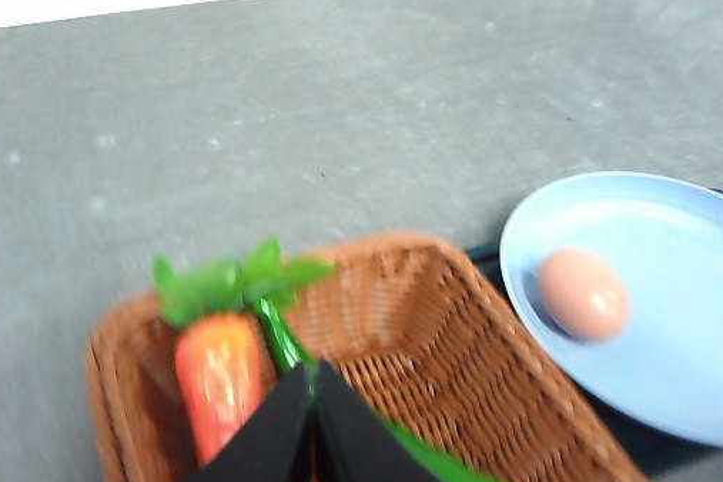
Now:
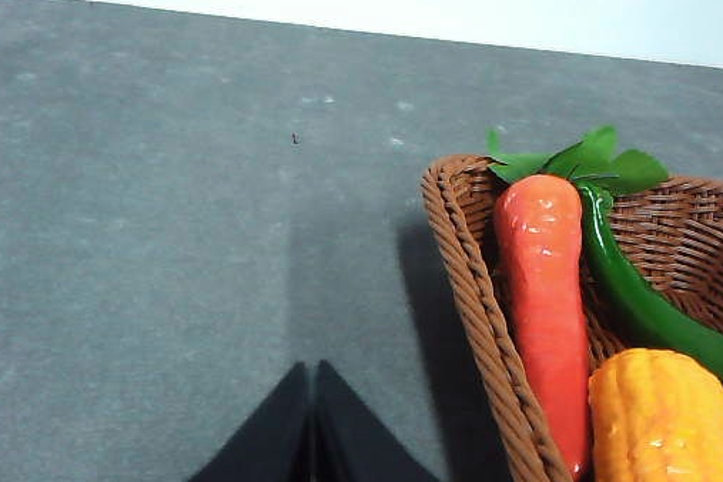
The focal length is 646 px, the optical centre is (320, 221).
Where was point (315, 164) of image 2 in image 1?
[3, 279]
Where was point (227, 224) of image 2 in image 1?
out of view
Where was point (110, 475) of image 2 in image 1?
out of view
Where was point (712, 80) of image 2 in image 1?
out of view
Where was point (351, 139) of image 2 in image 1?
[44, 218]
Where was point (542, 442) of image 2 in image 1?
out of view
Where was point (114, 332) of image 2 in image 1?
out of view
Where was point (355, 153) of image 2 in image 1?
[51, 242]
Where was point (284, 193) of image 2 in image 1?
out of view
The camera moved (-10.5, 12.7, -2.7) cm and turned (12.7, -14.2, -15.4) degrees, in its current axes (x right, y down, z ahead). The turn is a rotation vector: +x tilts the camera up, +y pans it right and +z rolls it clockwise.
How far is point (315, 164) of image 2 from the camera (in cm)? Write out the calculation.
Match in image 1: (3, 279)
Lens distortion: small
Without the rotation = (3, 279) rotated by (-12.7, 14.2, 15.4) degrees = (154, 353)
Shift in y = 353 - 164 = 189 px
Pixels from centre = 353 - 221 = 132 px
Depth = (focal length · move down - pixels from centre · move ahead) / shift = (646 · 12.7 - 132 · (-2.7)) / 189 = (8204.2 - (-356.4)) / 189 = 8560.6 / 189 = 45.3 cm
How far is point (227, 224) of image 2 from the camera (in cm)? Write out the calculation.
Match in image 1: out of view, so can't triangulate
Depth ≈ 37.8 cm
